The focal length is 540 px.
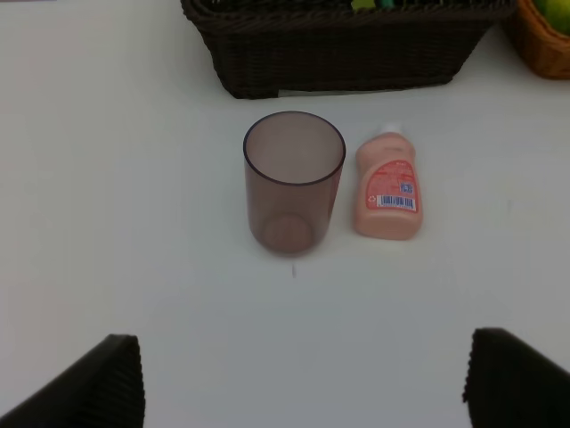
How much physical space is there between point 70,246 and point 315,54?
263 mm

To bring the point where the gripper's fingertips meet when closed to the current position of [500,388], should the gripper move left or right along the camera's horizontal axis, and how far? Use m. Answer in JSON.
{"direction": "right", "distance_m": 0.038}

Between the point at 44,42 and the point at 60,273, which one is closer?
the point at 60,273

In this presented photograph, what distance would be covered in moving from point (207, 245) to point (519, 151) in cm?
30.1

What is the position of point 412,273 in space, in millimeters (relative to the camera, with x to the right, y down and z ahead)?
(96, 43, 419)

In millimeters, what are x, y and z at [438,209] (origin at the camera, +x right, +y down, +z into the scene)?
(126, -7, 459)

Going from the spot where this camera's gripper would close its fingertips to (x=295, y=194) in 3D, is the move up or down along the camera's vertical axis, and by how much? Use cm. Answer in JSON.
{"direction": "up", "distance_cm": 4.5}

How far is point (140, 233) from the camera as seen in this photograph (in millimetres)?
429

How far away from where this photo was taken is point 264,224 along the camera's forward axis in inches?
15.45

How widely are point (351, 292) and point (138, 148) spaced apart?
0.750 ft

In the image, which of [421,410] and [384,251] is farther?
[384,251]

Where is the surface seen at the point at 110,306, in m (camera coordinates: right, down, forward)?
(-0.128, 0.063, 0.389)

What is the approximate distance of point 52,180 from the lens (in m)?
0.455

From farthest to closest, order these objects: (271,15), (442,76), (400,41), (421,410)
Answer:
(442,76)
(400,41)
(271,15)
(421,410)

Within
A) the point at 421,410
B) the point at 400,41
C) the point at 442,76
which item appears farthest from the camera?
the point at 442,76

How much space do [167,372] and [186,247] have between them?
101 mm

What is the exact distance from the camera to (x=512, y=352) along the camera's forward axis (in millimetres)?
104

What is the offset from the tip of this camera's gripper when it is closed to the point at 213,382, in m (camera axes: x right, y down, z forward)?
(-0.054, 0.079, 0.235)

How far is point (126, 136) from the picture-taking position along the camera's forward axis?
0.489 metres

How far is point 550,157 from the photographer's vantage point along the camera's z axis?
502 mm

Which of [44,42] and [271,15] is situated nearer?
[271,15]

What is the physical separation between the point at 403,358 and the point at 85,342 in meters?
0.219

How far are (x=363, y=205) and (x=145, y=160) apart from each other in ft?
0.640

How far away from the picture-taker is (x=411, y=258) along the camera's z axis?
427 mm

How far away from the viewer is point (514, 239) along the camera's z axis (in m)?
0.443

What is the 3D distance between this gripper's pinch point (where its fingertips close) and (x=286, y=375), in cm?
25.2

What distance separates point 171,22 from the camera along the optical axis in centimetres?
59.1
